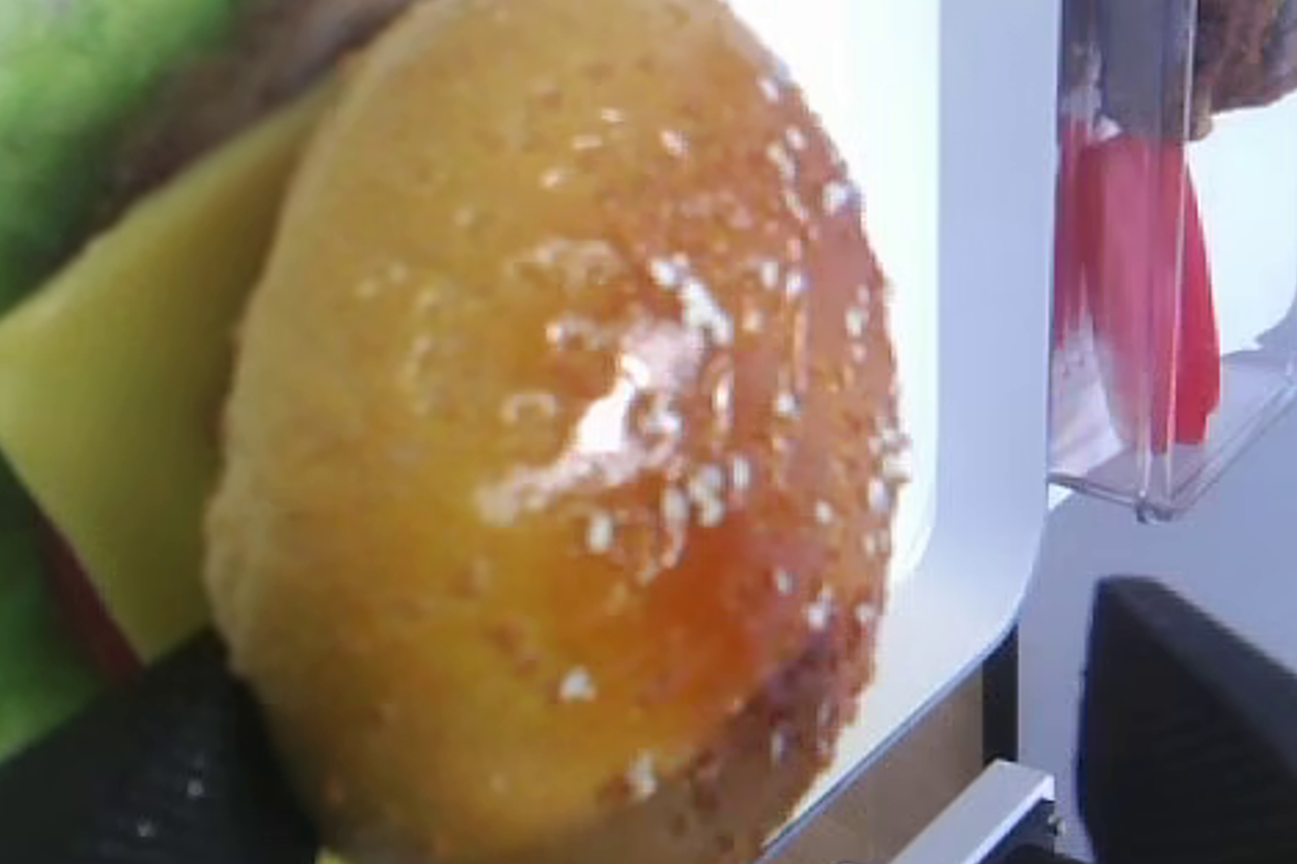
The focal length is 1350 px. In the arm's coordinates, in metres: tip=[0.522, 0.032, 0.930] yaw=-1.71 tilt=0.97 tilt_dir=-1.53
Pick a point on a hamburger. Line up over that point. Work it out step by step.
Hamburger: at (556, 432)
Spot straight below the gripper: (704, 732)
Gap right in the picture ≈ -0.023 m
Gap up in the picture ≈ 0.032 m
Picture right, in the arm's axes = (cos(yaw), sin(yaw)) = (cos(-1.71), sin(-1.71)) = (-0.139, -0.990)
Picture up, in the arm's axes = (-sin(yaw), cos(yaw)) = (0.990, -0.139)
Move = gap right * picture right + gap up * picture up = -0.023 * (-0.139, -0.990) + 0.032 * (0.990, -0.139) = (0.035, 0.018) m
New position = tip + move = (0.522, 0.032) + (0.035, 0.018) = (0.557, 0.050) m
Length of the move = sqrt(0.035^2 + 0.018^2) = 0.039 m
Lined up already (within 0.02 m)? 0.039 >= 0.02, so no
